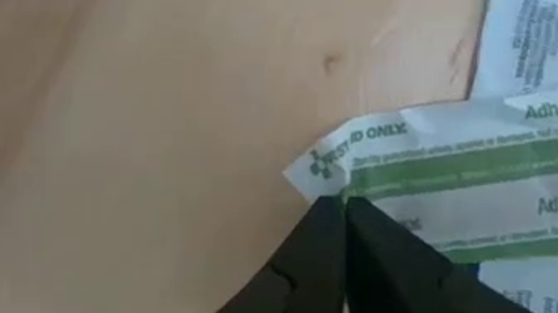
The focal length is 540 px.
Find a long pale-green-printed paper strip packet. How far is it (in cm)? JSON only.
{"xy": [553, 171], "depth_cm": 10.5}
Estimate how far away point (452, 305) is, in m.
0.064
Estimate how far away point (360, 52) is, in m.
0.103
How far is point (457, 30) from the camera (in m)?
0.103
